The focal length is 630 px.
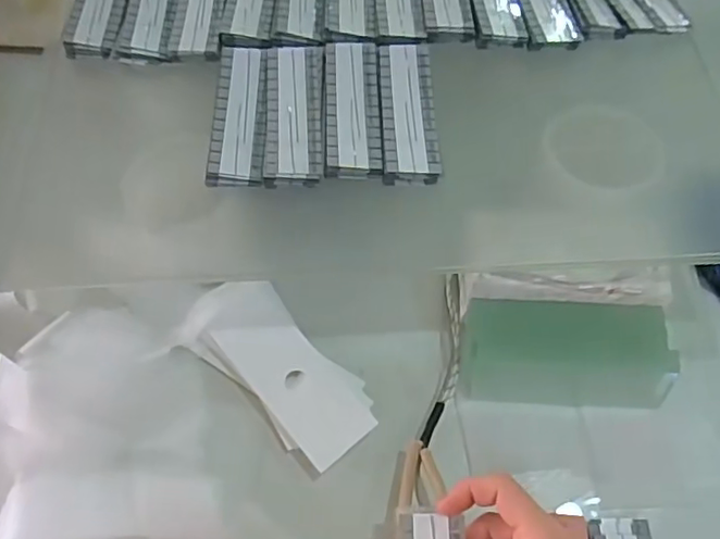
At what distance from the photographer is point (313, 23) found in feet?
1.706

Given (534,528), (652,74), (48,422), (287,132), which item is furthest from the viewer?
(652,74)

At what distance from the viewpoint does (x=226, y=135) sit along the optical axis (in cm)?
46.0

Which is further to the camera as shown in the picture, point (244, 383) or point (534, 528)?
point (244, 383)

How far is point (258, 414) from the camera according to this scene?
0.461 m

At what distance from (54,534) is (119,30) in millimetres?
385

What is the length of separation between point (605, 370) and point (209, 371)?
0.968 ft

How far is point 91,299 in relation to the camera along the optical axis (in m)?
0.498

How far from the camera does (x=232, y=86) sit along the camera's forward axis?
488 mm

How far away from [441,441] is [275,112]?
0.270 metres

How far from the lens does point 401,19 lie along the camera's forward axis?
20.41 inches

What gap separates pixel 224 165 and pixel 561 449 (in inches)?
12.44

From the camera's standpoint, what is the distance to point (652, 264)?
448 mm

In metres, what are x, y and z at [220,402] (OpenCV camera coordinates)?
(-0.102, 0.098, 0.461)

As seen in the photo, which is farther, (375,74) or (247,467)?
(375,74)

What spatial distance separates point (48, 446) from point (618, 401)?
396 millimetres

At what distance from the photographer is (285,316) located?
490mm

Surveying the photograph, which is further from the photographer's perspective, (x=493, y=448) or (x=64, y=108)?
(x=64, y=108)

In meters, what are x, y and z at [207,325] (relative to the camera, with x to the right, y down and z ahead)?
(-0.117, 0.043, 0.484)

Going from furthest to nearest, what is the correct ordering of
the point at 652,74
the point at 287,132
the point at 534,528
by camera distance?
the point at 652,74
the point at 287,132
the point at 534,528

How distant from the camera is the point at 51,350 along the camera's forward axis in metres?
0.447

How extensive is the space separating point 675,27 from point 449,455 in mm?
391

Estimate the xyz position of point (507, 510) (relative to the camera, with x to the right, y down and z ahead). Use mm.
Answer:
(82, 135, 352)
